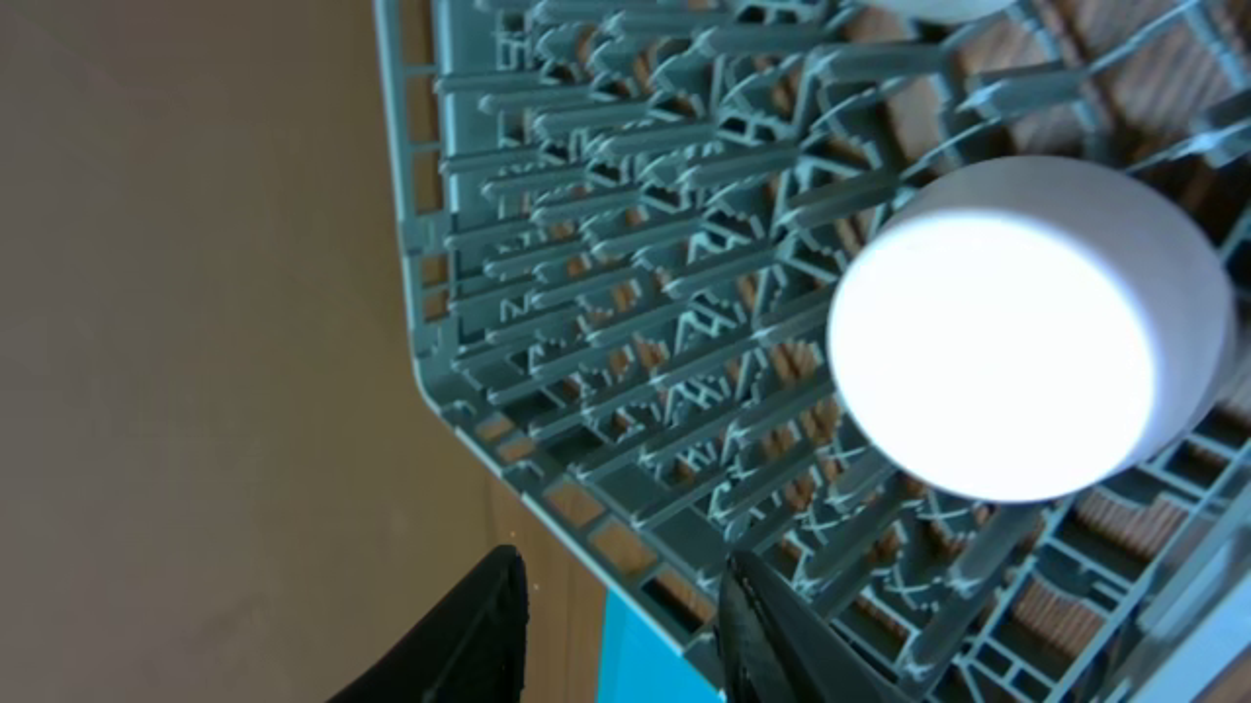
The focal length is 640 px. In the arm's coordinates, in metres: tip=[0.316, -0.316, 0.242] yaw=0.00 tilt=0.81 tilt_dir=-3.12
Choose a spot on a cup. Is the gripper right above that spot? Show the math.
Cup: at (1031, 313)
Where the gripper would land: (992, 315)
Error right in the picture ≈ 0.009 m
Error up in the picture ≈ 0.003 m
Picture right, in the arm's axes = (cos(yaw), sin(yaw)) = (cos(0.00), sin(0.00)) = (1.000, 0.000)
Picture up, in the arm's axes = (-sin(yaw), cos(yaw)) = (0.000, 1.000)
Move = error right * picture right + error up * picture up = 0.009 * (1.000, 0.000) + 0.003 * (0.000, 1.000) = (0.009, 0.003) m
New position = tip + move = (0.316, -0.316) + (0.009, 0.003) = (0.325, -0.313) m
Distance to move = sqrt(0.009^2 + 0.003^2) = 0.009 m
Lined up (within 0.02 m)? 0.009 < 0.02, so yes
